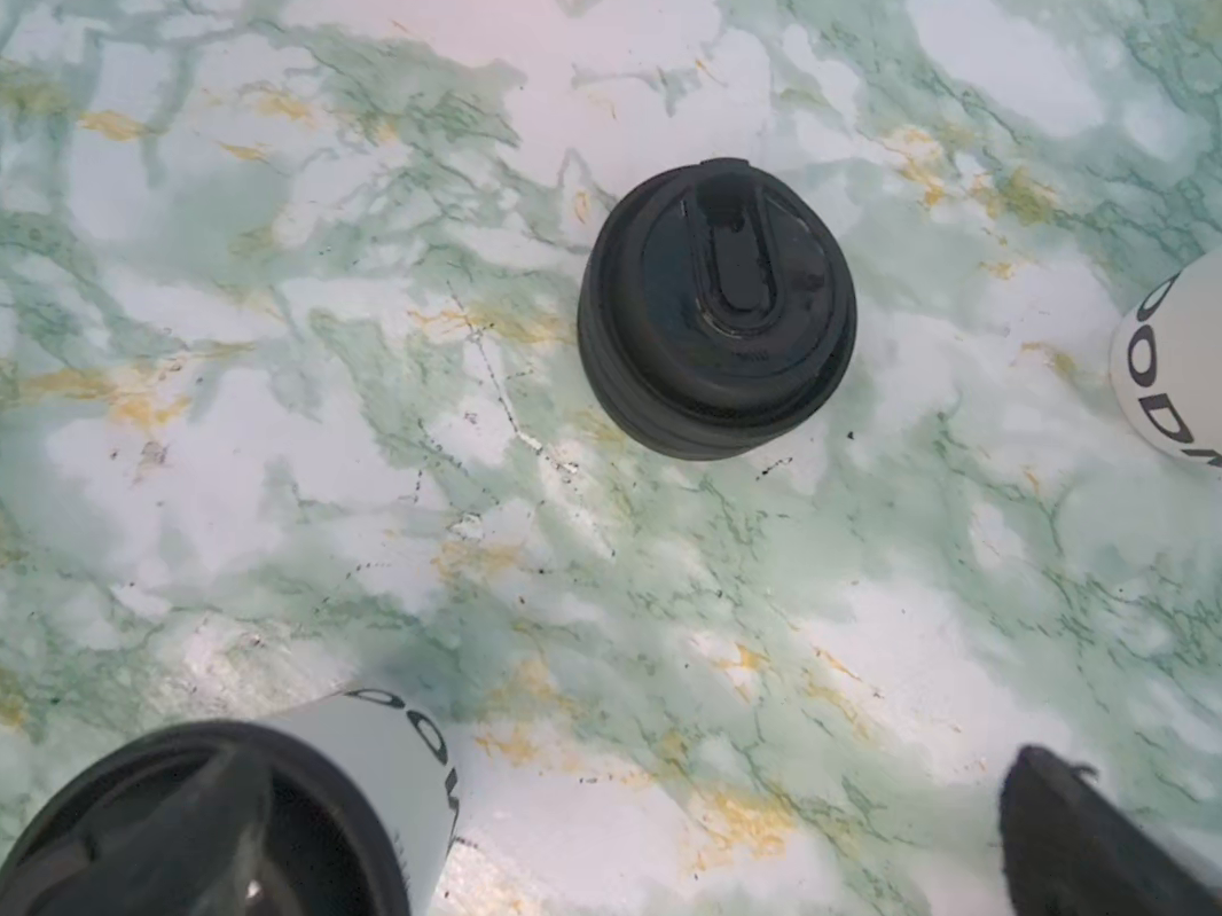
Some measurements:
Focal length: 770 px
Query: Quick check: the black lid at pixel [715, 325] wider than 3.9 centimetres? Answer yes or no.
Result: yes
Query: The black lid at pixel [715, 325] — depth (cm)? Round it. Number only.
Result: 23
